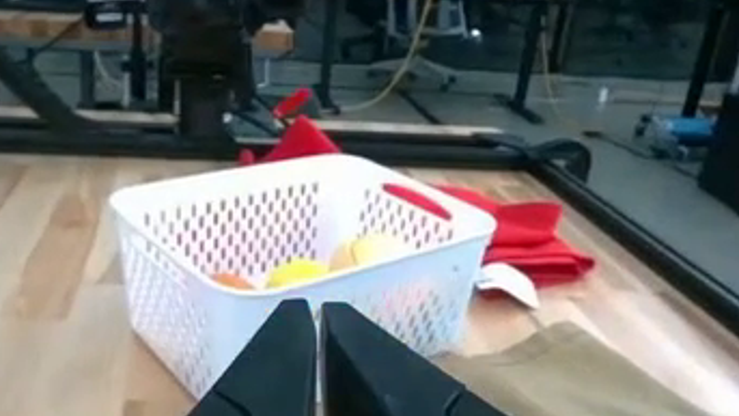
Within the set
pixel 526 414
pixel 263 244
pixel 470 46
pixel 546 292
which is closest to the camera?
pixel 526 414

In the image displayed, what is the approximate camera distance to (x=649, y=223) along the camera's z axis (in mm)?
3136

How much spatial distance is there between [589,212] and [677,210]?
9.373ft

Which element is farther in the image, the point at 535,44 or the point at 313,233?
the point at 535,44

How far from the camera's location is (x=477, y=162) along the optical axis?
81.2cm

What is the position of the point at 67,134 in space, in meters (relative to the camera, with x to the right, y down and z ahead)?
(-0.321, -0.078, 0.710)

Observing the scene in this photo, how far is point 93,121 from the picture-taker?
2.424ft

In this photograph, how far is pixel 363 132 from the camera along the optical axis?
0.84m

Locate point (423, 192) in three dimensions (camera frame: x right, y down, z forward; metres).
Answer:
(0.033, -0.010, 0.473)

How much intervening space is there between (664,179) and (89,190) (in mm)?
3568

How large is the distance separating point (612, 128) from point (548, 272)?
4.05m

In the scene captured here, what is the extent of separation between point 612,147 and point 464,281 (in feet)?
13.15

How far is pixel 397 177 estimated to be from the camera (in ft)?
1.61

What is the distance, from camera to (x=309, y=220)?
51.0 centimetres

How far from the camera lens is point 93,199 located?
601 millimetres

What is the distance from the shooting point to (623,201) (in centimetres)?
334.2

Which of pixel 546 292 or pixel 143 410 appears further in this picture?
pixel 546 292

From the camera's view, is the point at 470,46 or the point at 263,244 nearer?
the point at 263,244

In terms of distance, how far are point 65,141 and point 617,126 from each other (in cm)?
413.7

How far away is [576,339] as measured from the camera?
44.0cm

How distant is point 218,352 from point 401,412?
26.7cm

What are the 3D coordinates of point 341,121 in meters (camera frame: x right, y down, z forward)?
(-0.038, -0.109, 0.893)

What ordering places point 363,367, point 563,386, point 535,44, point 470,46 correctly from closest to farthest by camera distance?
point 363,367 < point 563,386 < point 535,44 < point 470,46
